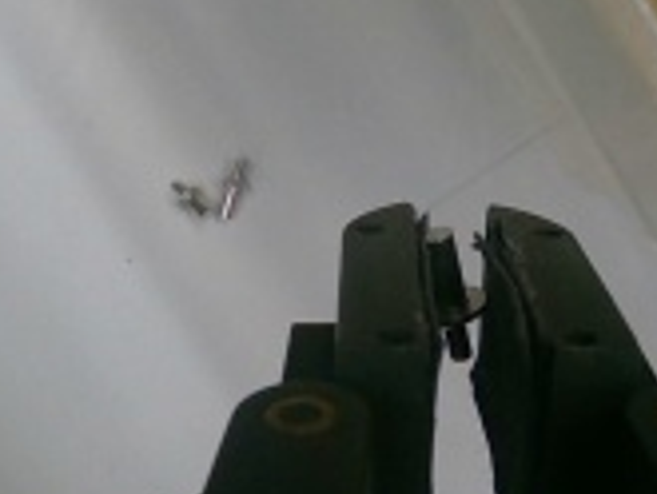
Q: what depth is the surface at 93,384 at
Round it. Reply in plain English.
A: The surface at 93,384 is at a depth of 30 centimetres.
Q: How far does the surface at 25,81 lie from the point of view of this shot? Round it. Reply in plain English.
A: As far as I can tell, the surface at 25,81 is 29 centimetres from the camera.
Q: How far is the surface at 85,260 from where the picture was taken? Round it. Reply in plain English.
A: From the lens, the surface at 85,260 is about 30 centimetres away.
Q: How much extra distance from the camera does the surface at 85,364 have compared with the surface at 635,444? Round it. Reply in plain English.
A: In this image, the surface at 85,364 is behind the surface at 635,444 by roughly 23 centimetres.
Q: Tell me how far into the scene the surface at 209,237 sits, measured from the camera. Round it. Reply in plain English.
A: The surface at 209,237 is at a depth of 30 centimetres.
